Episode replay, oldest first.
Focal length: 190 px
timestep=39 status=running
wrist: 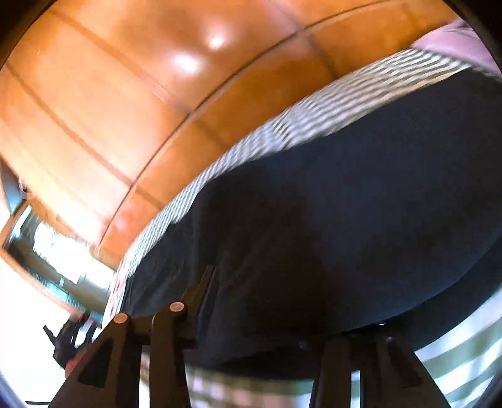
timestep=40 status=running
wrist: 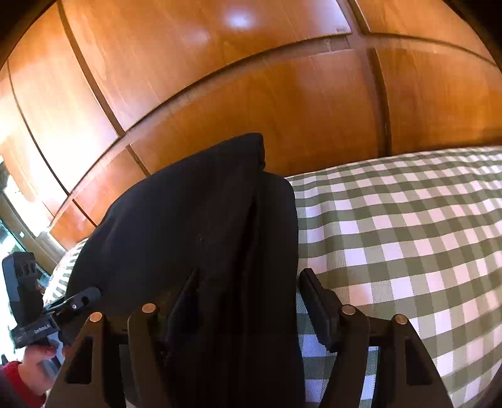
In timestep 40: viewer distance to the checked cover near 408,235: 10.1 cm
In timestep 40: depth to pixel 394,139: 18.5 cm
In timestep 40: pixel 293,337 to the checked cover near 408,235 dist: 10.6 cm
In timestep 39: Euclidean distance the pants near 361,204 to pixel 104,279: 321.0 cm
